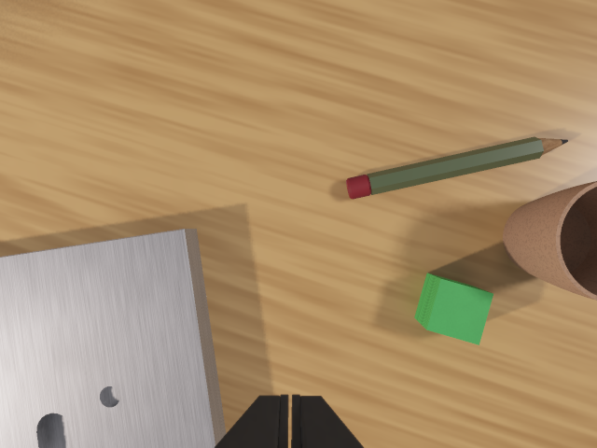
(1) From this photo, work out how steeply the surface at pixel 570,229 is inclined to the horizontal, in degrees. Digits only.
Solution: 0
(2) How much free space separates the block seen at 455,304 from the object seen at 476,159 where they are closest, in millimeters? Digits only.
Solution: 44
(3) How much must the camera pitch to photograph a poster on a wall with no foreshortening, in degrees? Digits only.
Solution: 86
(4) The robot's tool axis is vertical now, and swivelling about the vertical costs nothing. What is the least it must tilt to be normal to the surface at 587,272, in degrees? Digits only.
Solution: 83
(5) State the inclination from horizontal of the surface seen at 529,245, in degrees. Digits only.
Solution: 85
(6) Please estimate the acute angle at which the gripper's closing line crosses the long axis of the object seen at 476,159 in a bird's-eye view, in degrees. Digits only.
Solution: 13
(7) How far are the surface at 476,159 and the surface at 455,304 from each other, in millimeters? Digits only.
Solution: 70
